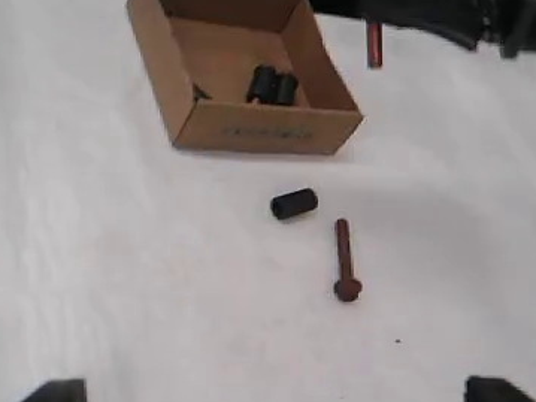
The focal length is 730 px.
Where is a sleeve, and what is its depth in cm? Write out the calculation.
Location: (297, 203)
Edges: (270, 210), (316, 198)
Size in pixels = sqrt((316 - 270)^2 + (210 - 198)^2) = 48 px
Real size: about 3.8 cm
Distance from the camera = focal length * real size / size in pixels = 730 * 3.8 / 48 = 57.8 cm
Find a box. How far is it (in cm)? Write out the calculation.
Location: (263, 130)
Edges: (138, 53), (332, 61)
Size in pixels = sqrt((332 - 138)^2 + (61 - 53)^2) = 194 px
Real size: about 16.4 cm
Distance from the camera = focal length * real size / size in pixels = 730 * 16.4 / 194 = 61.7 cm
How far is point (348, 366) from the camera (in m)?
0.52
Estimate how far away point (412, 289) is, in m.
0.58
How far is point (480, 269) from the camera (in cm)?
63.2
